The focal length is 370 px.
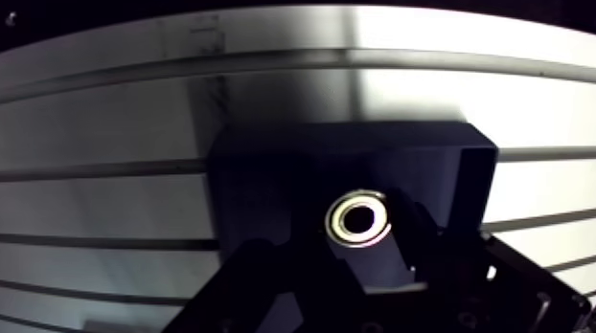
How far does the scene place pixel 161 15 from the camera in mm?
145

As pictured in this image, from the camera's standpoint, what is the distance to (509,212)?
0.197m

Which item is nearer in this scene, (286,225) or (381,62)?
(381,62)

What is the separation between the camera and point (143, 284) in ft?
0.704

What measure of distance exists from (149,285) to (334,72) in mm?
173

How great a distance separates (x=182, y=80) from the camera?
15.8cm

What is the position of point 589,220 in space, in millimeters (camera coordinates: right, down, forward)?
(216, 39, 207)

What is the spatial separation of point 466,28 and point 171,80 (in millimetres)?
138

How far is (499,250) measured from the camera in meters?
0.120

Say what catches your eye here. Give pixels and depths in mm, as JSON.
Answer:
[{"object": "dark tray", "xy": [472, 169], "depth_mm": 164}, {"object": "bearing", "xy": [360, 217], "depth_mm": 178}]

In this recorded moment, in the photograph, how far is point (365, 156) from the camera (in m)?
0.175

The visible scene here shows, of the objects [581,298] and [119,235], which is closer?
[581,298]

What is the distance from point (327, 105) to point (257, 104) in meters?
0.032

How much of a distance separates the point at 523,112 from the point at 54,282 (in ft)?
1.061

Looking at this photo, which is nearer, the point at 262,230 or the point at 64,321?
the point at 262,230

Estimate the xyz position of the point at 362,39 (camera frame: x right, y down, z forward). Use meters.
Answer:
(0.028, -0.055, 0.152)

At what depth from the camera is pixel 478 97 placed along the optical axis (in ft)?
0.540

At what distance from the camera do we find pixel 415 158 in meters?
0.173
